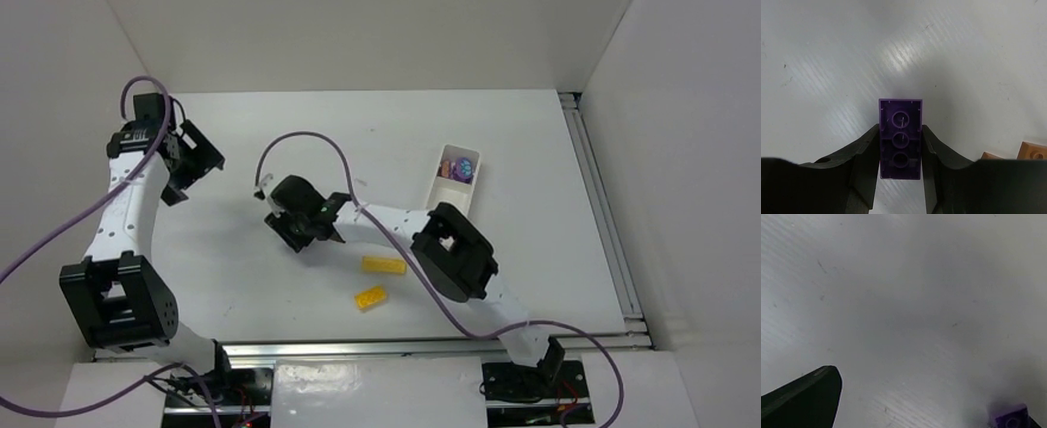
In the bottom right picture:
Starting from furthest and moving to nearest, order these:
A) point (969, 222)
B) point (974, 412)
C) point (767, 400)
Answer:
point (974, 412)
point (969, 222)
point (767, 400)

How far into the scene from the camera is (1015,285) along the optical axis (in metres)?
0.316

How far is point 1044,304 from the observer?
1.065ft

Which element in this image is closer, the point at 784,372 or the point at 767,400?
the point at 767,400

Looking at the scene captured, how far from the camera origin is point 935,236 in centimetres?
29.7

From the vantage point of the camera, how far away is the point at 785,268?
295 millimetres

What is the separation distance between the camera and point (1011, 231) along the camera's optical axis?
30.1cm

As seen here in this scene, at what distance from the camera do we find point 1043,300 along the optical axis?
0.323 m

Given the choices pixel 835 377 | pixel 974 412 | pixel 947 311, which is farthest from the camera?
pixel 974 412

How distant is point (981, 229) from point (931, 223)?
0.133 ft

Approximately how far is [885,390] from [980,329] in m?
0.098

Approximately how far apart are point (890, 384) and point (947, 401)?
56 mm

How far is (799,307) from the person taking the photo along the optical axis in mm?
305

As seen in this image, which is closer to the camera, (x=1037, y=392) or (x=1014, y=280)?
(x=1014, y=280)

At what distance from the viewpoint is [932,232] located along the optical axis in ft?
0.971

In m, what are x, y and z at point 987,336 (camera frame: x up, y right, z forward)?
(-0.014, 0.074, 0.329)

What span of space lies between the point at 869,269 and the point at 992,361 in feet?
0.447

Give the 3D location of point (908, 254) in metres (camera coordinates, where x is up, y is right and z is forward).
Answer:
(0.052, 0.005, 0.299)

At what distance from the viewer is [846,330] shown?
315 millimetres

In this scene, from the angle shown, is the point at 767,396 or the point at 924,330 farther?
the point at 924,330

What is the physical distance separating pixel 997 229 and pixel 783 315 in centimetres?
18.0

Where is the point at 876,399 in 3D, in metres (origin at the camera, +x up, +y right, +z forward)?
(-0.069, -0.023, 0.337)

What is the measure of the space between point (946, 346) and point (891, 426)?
0.298 ft
